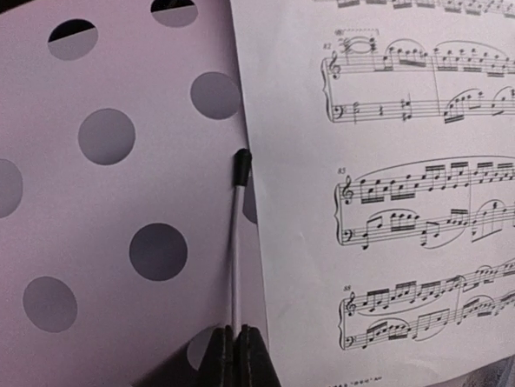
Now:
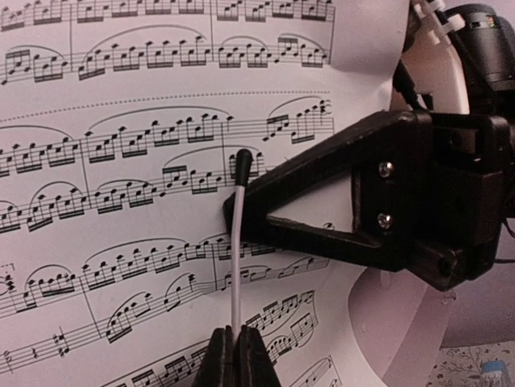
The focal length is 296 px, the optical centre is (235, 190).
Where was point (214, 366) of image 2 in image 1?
on the gripper
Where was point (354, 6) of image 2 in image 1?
out of view
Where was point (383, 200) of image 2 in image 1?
out of view
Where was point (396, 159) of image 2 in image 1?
out of view
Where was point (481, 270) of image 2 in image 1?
moved
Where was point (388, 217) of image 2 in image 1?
out of view
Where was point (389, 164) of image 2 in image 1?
out of view
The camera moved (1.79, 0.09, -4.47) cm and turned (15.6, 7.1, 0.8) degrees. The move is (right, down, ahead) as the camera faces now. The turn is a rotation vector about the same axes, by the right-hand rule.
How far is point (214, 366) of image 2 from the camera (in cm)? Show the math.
Same point in image 1: it moves with the camera, so can't triangulate
Estimated depth ≈ 6.9 cm
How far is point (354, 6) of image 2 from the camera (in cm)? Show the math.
Same point in image 1: out of view, so can't triangulate
Estimated depth ≈ 9.1 cm
